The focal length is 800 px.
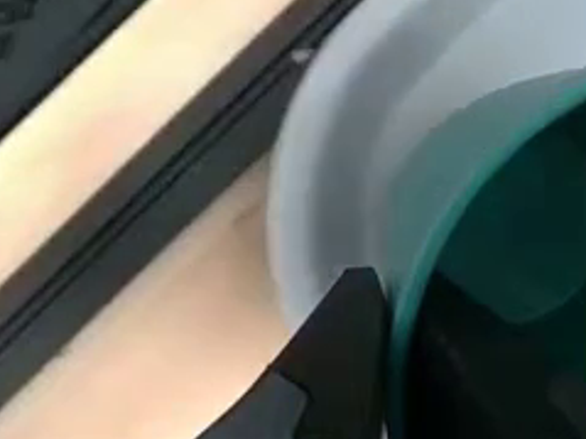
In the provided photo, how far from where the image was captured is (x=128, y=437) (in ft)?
0.670

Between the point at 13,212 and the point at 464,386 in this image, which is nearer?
the point at 464,386

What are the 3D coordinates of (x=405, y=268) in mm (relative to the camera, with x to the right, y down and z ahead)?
(13, 6, 92)

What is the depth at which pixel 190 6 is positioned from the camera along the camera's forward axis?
0.190m

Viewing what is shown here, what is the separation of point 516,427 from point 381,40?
0.408 ft

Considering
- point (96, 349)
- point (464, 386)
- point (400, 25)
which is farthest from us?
point (96, 349)

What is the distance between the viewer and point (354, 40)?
175 mm

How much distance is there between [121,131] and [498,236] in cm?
9.2

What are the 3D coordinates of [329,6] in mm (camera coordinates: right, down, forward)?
(9, -49, 180)

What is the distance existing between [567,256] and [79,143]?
118 millimetres

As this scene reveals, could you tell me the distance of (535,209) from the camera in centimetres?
18.3

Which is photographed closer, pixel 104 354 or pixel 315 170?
pixel 315 170

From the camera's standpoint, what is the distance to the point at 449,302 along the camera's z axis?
0.093 metres

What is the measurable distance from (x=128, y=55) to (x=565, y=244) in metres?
0.113

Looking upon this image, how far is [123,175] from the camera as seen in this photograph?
186 millimetres

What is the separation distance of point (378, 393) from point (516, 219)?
0.393ft

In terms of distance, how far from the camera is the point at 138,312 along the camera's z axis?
200 mm

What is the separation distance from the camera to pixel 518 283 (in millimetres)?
186

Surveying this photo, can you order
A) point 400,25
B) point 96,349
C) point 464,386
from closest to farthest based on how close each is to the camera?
point 464,386 < point 400,25 < point 96,349

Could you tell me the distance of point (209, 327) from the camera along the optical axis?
0.660 feet

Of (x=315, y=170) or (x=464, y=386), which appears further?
(x=315, y=170)

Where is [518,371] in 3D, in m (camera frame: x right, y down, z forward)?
(0.021, 0.014, 0.074)
